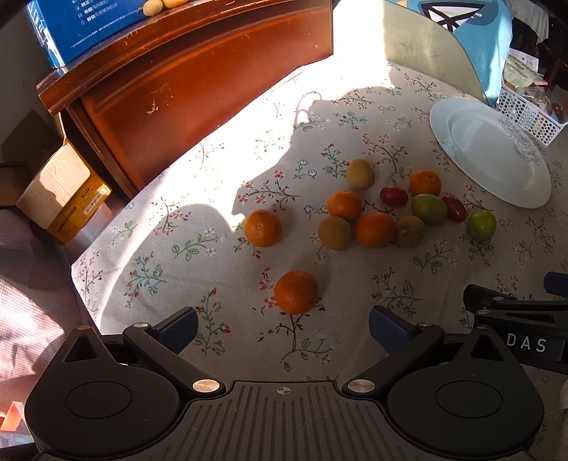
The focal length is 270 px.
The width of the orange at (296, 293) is 1.2 inches.
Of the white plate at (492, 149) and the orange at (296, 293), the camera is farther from the white plate.
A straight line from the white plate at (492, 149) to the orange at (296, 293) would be 12.8 inches long.
